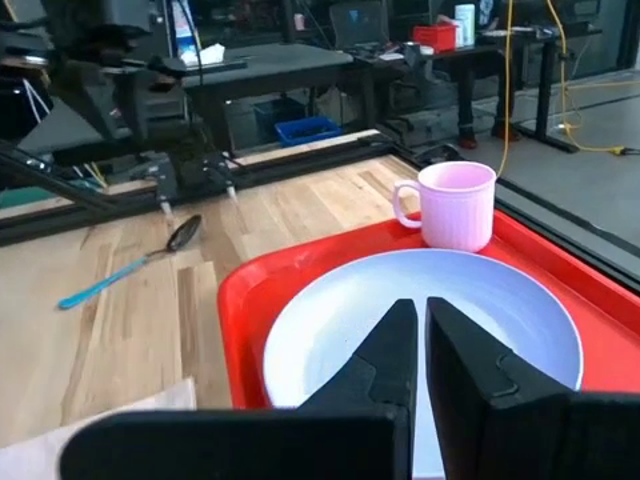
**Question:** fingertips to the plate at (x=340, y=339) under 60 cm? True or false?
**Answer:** true

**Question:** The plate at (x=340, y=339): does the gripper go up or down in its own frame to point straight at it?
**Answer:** down

